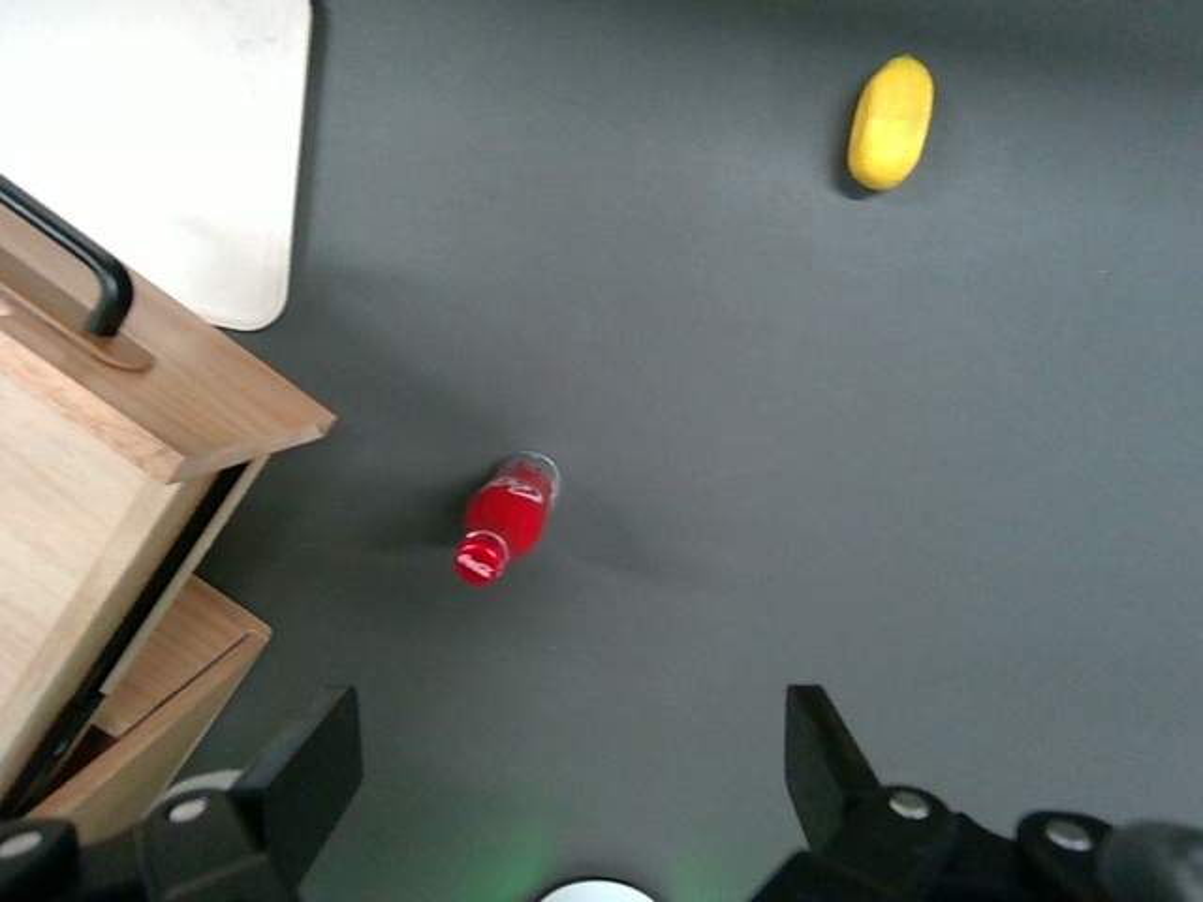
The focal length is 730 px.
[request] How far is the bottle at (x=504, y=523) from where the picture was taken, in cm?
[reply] Depth: 45.8 cm.
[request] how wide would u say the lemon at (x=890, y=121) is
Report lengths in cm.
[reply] About 5.3 cm across.
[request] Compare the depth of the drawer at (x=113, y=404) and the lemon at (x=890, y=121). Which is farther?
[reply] I think the lemon.
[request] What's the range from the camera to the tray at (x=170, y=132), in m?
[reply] 0.552 m, roughly.
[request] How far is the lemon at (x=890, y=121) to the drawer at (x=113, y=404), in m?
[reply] Best guess: 0.489 m.
